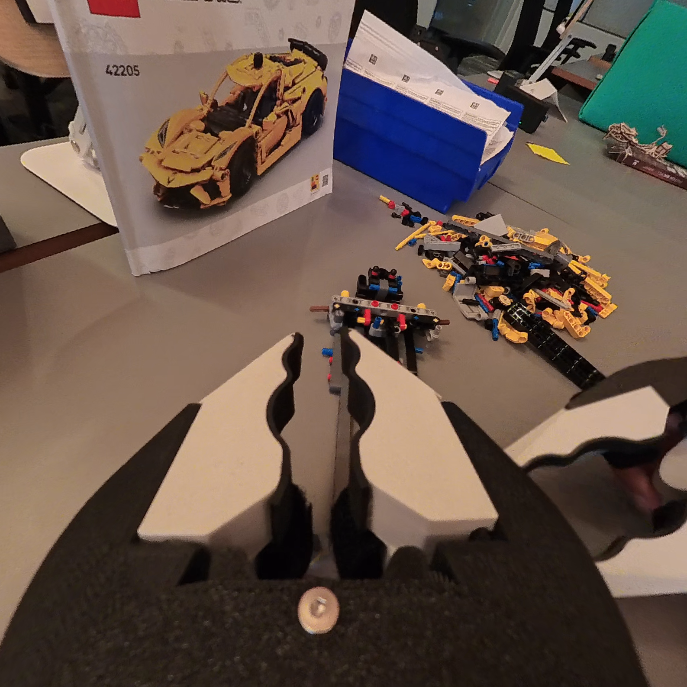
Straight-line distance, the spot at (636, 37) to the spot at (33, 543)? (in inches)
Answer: Approximately 60.7 in
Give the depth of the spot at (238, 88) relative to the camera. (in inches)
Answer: Approximately 10.7 in
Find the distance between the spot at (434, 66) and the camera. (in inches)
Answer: Approximately 21.8 in
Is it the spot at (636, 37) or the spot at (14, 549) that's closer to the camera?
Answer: The spot at (14, 549)
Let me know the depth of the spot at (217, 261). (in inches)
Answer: Approximately 12.3 in
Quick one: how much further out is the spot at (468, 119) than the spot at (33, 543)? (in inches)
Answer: Approximately 15.3 in
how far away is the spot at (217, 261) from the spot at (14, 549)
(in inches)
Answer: Approximately 9.4 in
